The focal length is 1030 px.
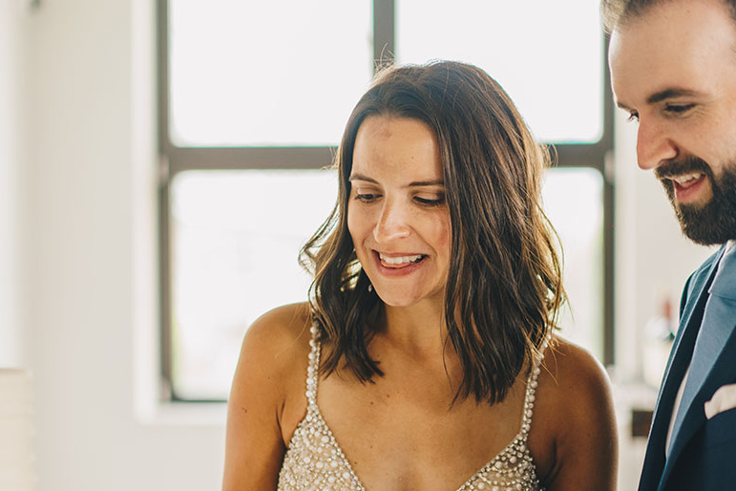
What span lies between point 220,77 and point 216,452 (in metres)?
1.69

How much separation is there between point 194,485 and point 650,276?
2.10 metres

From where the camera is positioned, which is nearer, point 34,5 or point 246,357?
point 246,357

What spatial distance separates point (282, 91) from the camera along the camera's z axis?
4735 mm

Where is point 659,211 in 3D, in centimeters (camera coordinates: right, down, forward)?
(119, -14, 418)

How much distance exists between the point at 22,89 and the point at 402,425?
10.3ft

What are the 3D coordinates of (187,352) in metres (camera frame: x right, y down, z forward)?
(-0.83, 0.49, 4.73)

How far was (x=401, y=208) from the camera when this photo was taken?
1.68 metres

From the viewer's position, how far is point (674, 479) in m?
1.15

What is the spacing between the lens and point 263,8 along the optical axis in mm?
4773

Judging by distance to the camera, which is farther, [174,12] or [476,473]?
[174,12]

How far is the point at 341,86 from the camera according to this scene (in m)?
4.70

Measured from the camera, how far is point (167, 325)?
15.4 ft

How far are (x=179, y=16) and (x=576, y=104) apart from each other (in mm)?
1839

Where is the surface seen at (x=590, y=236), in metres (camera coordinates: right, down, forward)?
(1.00, -0.04, 4.60)

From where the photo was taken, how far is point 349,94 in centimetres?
471

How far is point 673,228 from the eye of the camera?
164 inches

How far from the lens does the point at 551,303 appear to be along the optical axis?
74.3 inches

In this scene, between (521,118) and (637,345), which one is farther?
(637,345)

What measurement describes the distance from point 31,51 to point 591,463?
11.4 ft

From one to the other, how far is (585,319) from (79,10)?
102 inches
